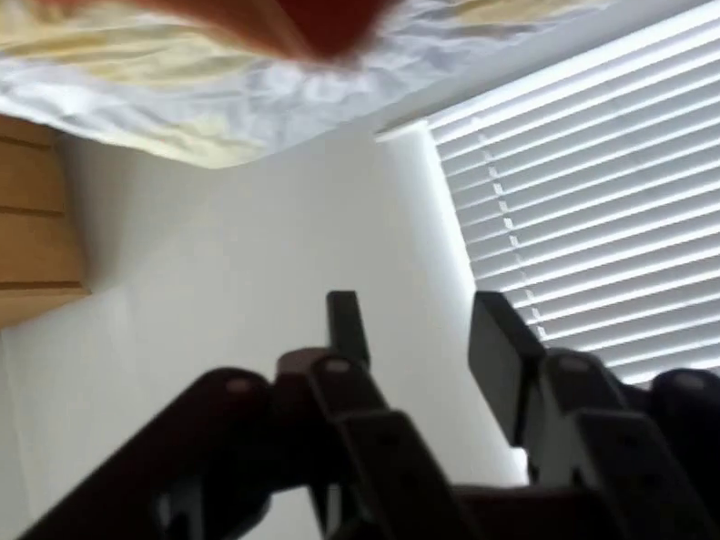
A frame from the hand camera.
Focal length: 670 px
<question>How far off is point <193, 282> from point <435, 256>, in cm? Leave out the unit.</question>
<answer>66.9</answer>
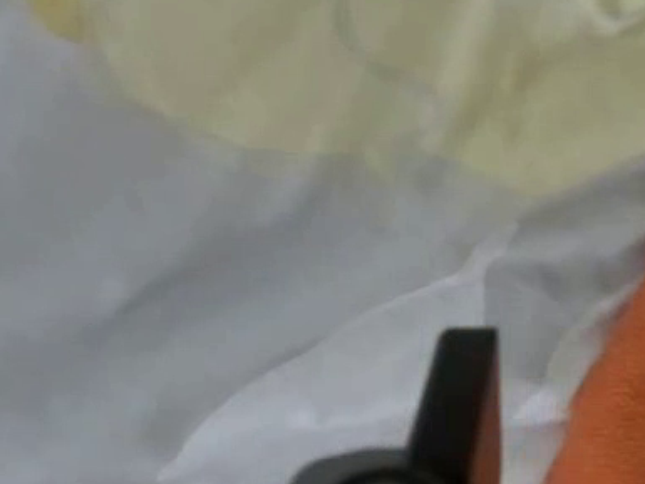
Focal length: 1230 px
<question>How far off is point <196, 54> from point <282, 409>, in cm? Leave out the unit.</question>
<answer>13.4</answer>
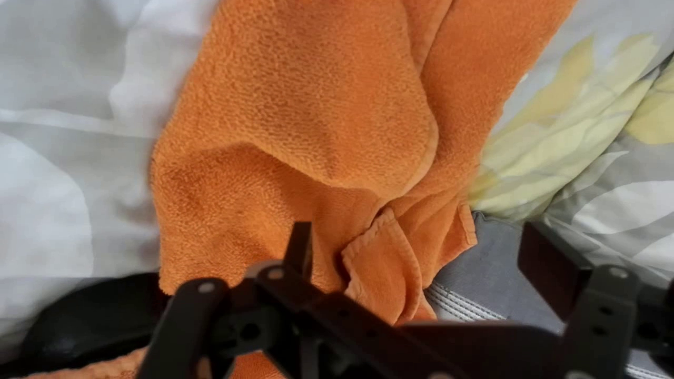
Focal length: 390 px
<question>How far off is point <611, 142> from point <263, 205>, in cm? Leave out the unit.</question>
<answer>43.7</answer>
